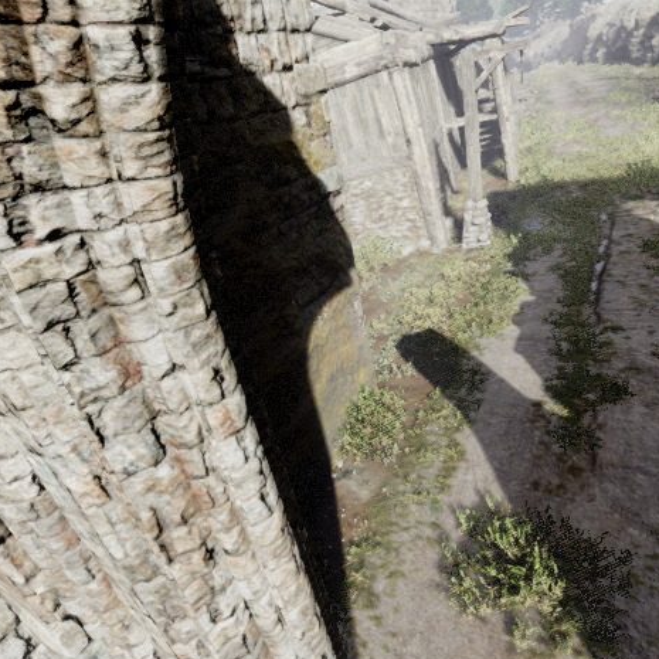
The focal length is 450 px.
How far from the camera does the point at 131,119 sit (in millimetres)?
1612

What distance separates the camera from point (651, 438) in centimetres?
615

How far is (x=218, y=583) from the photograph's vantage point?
2544mm

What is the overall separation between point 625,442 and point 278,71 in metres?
6.75

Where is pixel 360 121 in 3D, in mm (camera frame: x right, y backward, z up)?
(884, -13039, 5745)

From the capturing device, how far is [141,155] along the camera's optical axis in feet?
5.51

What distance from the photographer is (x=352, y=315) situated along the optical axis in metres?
7.68

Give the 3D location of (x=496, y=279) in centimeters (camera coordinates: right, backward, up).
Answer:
(405, -1099, 116)

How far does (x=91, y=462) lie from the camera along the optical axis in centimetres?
219

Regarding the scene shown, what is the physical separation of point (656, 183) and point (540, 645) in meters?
13.7

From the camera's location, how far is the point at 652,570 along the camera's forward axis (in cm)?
478

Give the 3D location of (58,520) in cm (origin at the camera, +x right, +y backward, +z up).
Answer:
(-204, -335, -145)

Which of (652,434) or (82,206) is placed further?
(652,434)

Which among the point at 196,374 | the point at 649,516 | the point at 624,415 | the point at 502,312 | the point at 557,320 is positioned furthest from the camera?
the point at 502,312

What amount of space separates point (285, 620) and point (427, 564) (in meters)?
3.21

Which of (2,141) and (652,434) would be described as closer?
(2,141)

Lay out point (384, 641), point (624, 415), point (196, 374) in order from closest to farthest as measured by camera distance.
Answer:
point (196, 374) → point (384, 641) → point (624, 415)

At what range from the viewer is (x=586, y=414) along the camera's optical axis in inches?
270

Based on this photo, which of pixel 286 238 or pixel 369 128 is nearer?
pixel 286 238

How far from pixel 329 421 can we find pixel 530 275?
253 inches

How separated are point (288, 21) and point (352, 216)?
28.0 ft

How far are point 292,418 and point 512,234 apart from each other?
31.9ft

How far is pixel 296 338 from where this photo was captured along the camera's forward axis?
6.40 m
